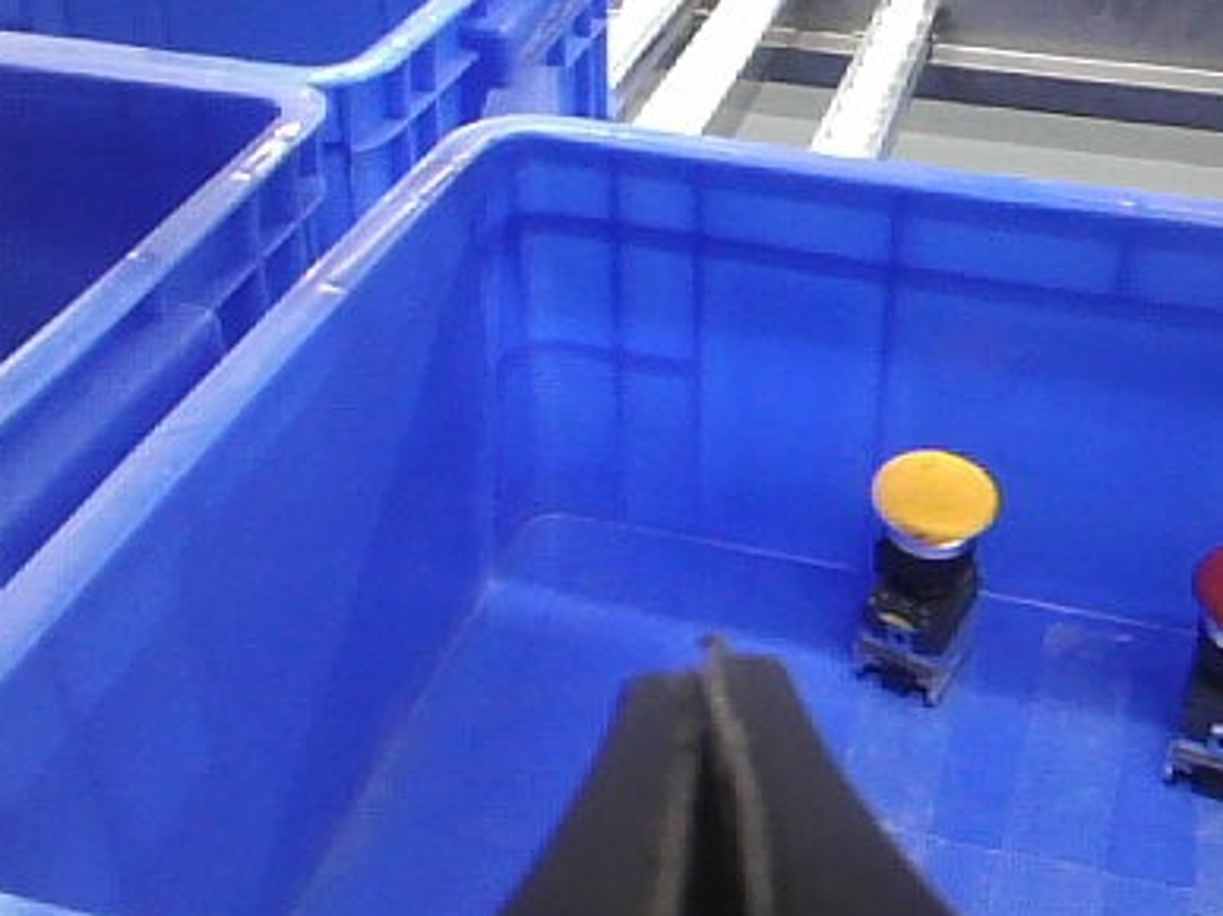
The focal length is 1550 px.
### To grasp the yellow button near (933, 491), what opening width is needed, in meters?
0.038 meters

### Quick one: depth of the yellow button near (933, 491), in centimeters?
48.5 centimeters

